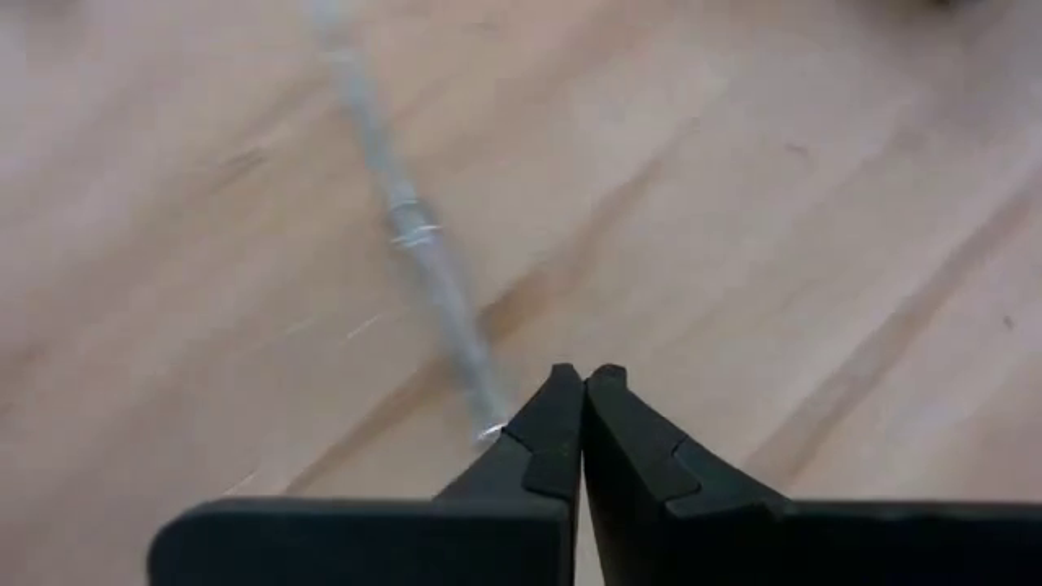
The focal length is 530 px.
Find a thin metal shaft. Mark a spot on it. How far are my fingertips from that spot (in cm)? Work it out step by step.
Where the fingertips would meet: pixel (574, 390), depth ≈ 11.0 cm
Thin metal shaft: pixel (414, 227), depth ≈ 13.8 cm
Ahead = object depth − fingertip depth = 13.8 − 11.0 = 2.8 cm
Right of the fingertips ≈ -3.9 cm
Down from the fingertips ≈ -3.8 cm
Straight-line distance = √(ahead² + right² + down²) = √(2.8² + (-3.9)² + (-3.8)²) = 6.1 cm
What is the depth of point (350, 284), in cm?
13.7
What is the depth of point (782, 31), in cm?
15.2
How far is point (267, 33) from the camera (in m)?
0.131
